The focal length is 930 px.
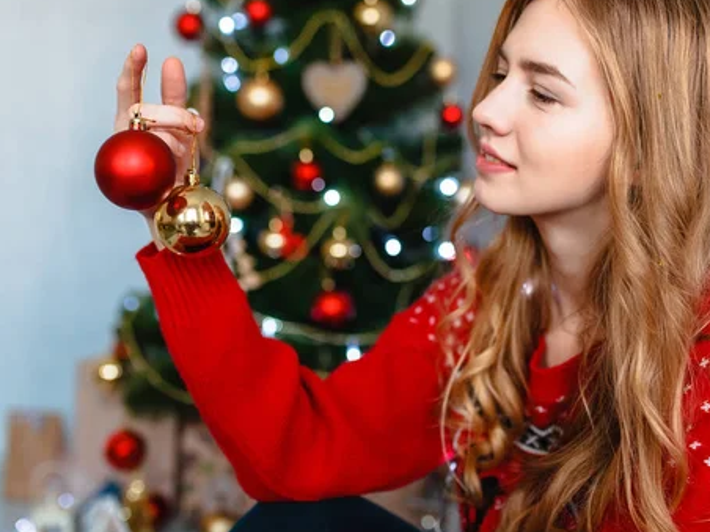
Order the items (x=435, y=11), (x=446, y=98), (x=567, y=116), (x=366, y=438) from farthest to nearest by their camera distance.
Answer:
(x=435, y=11) > (x=446, y=98) > (x=366, y=438) > (x=567, y=116)

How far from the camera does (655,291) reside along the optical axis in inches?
40.3

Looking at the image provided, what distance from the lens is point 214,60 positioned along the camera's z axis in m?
2.10

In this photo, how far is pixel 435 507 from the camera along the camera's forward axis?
215 cm

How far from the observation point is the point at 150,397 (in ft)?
6.80

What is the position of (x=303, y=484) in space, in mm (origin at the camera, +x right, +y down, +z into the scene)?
(-64, 271, 1158)

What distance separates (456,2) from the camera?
2699 mm

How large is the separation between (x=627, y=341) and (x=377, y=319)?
104 cm

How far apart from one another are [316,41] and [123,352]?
0.82 meters

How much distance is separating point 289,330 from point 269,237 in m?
0.20

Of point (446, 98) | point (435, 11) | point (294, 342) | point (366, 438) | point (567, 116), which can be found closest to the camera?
point (567, 116)

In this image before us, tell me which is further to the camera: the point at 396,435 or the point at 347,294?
the point at 347,294

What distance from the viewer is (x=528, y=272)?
1266 millimetres

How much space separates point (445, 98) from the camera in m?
2.27

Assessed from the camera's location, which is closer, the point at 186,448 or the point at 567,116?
the point at 567,116

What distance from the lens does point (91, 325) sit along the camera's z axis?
2772mm

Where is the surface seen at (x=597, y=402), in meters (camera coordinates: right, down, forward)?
(0.28, 0.16, 1.08)

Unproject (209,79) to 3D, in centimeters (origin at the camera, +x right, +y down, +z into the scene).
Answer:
(-32, -41, 207)

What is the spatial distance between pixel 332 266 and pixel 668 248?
102cm

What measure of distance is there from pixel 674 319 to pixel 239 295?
0.48 metres

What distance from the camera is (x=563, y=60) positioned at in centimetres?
102

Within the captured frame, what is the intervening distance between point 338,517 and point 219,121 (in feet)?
3.72
